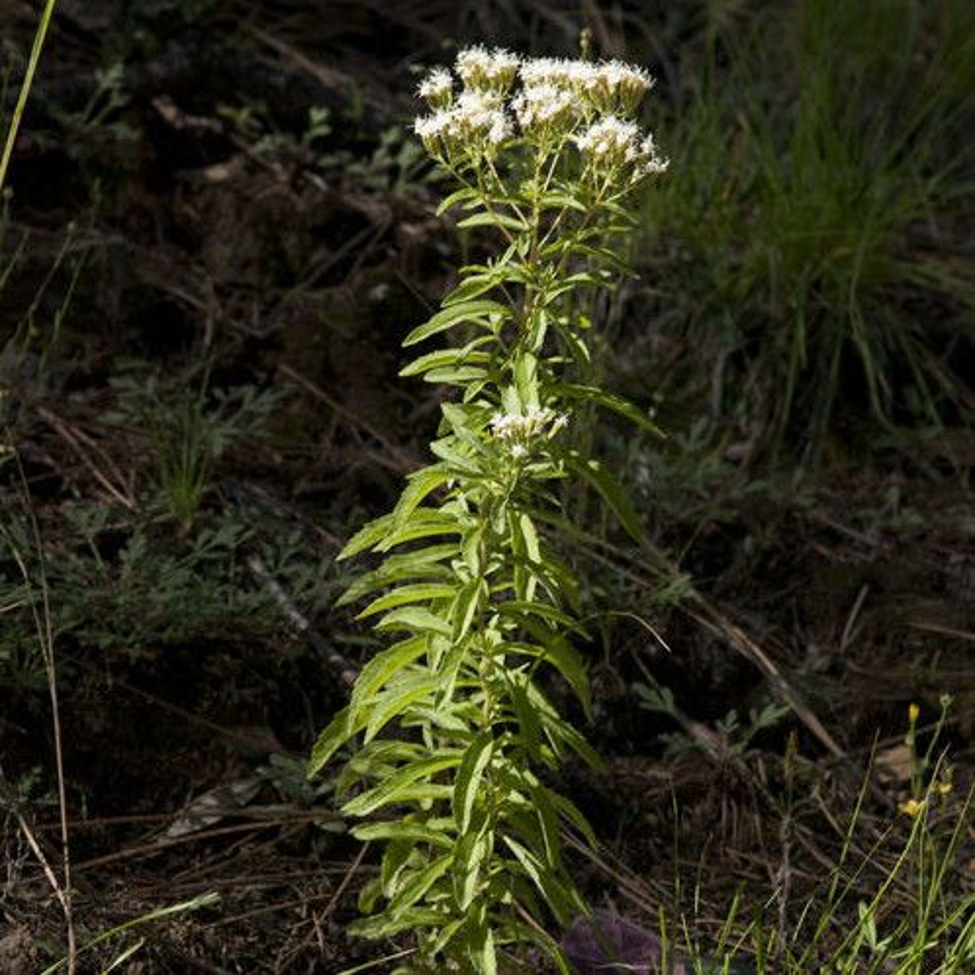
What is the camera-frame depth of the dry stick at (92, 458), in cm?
335.5
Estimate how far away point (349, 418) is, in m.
3.666
